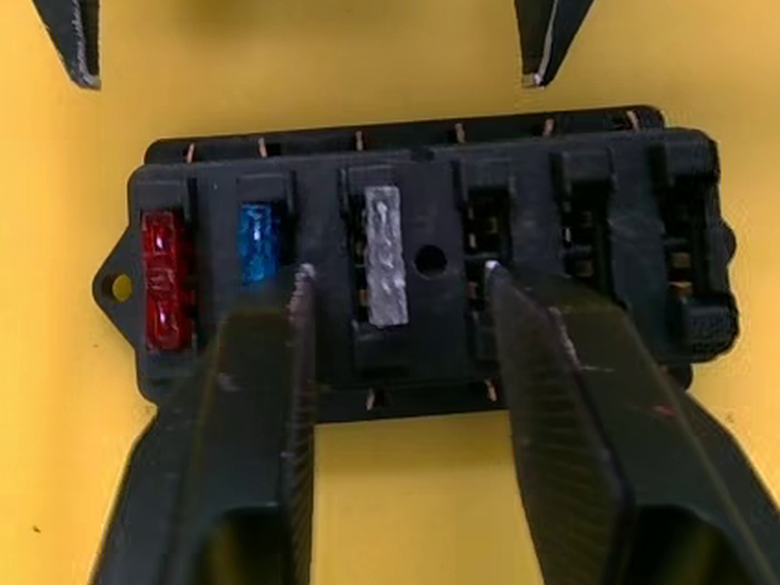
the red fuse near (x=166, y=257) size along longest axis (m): 0.02
